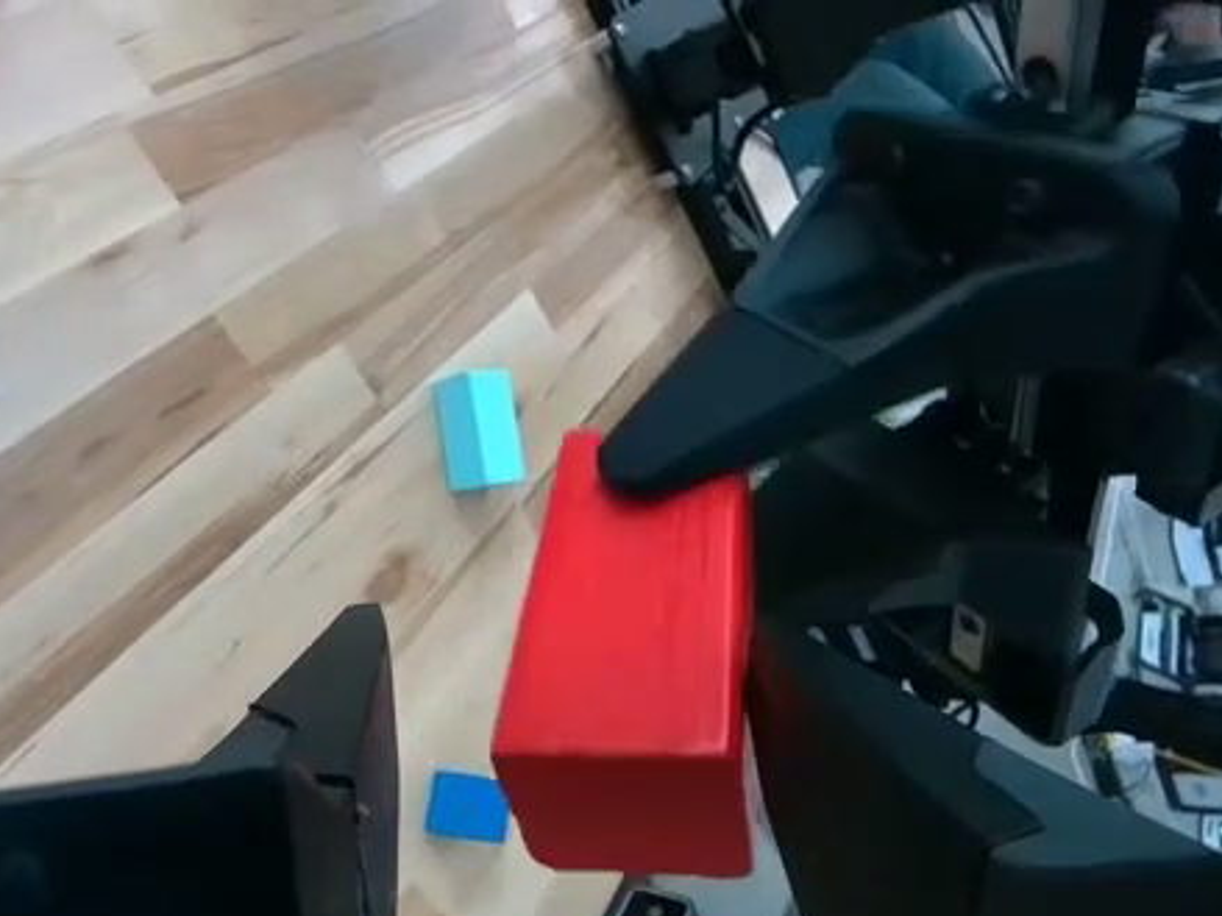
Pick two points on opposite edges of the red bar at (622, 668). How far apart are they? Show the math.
Physical size ≈ 5.1 cm
Opposite edges: (622, 499), (622, 870)
Apparent size = 870 - 499 = 371 px
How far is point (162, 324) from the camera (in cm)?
38.9
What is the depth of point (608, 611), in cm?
11.8
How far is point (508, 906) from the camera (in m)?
0.495
